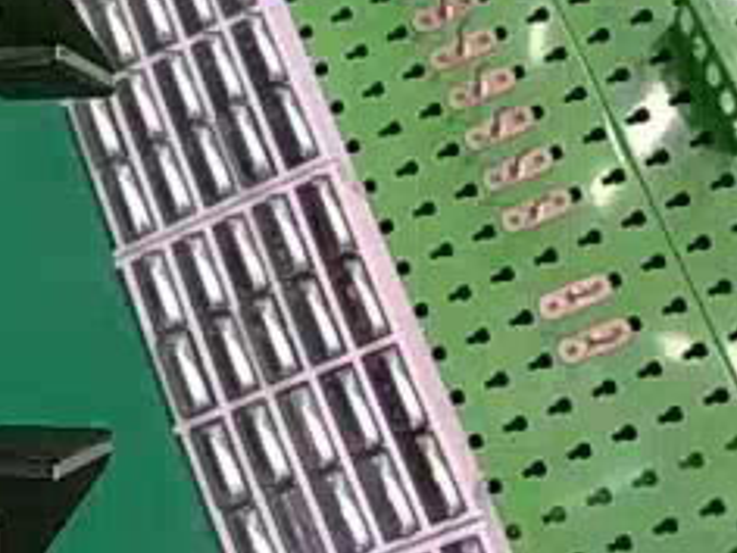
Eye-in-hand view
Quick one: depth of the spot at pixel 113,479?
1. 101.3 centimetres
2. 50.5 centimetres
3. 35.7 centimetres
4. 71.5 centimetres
2.
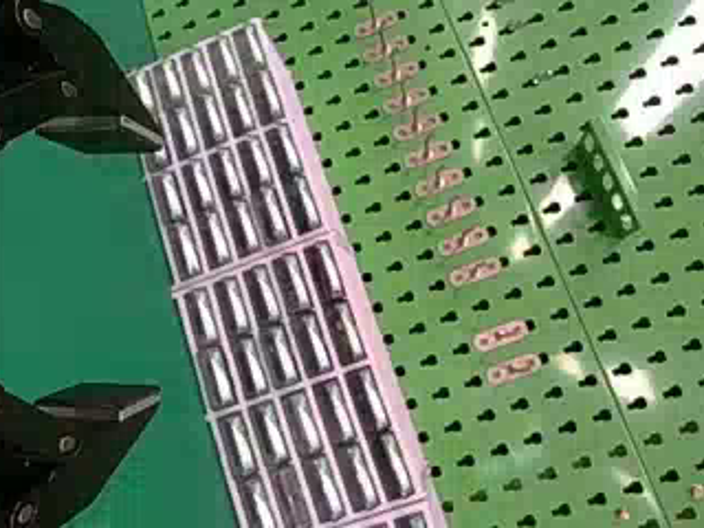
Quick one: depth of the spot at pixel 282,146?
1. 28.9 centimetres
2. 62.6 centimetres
2.
